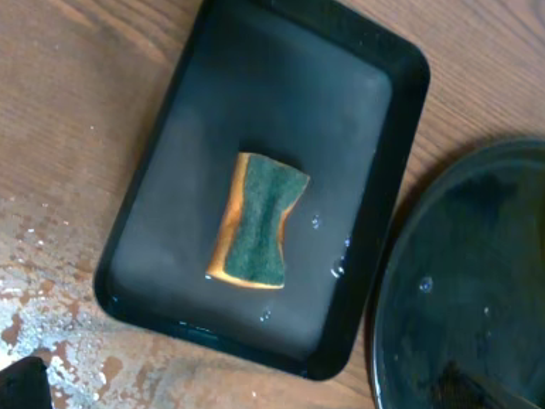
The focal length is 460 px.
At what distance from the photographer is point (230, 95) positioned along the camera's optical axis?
355mm

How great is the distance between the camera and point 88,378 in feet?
0.989

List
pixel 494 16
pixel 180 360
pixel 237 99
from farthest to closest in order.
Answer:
pixel 494 16, pixel 237 99, pixel 180 360

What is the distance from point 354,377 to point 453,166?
7.79 inches

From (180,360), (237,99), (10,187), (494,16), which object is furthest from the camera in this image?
(494,16)

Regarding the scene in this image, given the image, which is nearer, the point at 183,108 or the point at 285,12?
the point at 183,108

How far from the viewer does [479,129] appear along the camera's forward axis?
1.459ft

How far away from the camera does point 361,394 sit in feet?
1.235

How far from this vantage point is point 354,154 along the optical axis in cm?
39.0

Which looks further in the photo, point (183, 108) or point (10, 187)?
point (183, 108)

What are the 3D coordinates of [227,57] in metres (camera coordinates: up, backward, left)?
(0.113, -0.357, 0.036)

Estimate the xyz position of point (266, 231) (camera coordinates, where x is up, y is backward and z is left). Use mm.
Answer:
(-19, -324, 5)

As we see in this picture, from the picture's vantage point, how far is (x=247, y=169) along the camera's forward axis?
1.066 feet

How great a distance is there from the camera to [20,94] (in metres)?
0.302

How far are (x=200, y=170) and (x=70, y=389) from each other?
0.177m

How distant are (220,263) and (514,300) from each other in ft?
0.964

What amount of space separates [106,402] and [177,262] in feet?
0.353

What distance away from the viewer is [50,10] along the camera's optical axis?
1.032 feet

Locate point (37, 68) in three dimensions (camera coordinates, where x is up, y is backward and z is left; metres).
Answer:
(0.093, -0.308, 0.162)

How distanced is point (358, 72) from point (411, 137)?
74 mm

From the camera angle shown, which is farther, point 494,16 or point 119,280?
point 494,16

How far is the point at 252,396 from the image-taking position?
0.343m

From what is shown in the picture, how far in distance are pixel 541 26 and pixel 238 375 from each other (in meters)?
0.451
